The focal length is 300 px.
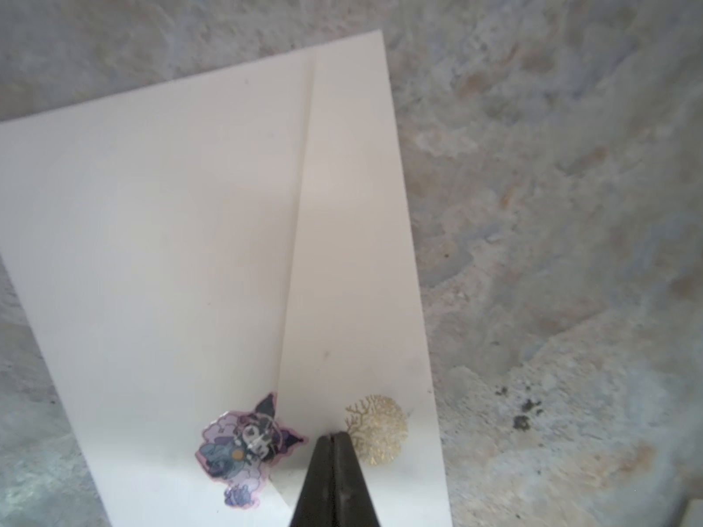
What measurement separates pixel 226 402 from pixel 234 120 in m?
0.076

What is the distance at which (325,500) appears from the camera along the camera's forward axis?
0.203 ft

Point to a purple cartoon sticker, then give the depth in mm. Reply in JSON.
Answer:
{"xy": [247, 449], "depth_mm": 89}

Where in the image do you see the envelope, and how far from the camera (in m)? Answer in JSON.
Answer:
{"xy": [171, 229], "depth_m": 0.079}

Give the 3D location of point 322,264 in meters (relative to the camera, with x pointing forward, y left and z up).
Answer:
(0.085, 0.009, -0.001)

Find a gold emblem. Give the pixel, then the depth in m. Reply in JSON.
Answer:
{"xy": [376, 428], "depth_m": 0.093}

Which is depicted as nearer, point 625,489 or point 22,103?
point 22,103

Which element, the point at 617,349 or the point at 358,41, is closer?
the point at 358,41

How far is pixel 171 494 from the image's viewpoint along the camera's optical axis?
0.289ft

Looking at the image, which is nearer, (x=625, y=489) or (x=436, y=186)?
(x=436, y=186)

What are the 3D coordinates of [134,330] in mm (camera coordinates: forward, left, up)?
(81, 64, -18)

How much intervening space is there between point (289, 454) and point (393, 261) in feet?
0.217

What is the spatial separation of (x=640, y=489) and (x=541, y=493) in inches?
1.45

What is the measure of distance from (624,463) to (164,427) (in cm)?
15.7

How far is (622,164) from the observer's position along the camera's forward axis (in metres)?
0.092

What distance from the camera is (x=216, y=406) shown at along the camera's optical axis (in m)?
0.086

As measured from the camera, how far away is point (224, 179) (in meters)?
0.079

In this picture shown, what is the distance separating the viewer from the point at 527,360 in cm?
9.7

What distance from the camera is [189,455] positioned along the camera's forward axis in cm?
8.7

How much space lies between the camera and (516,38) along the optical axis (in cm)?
8.4
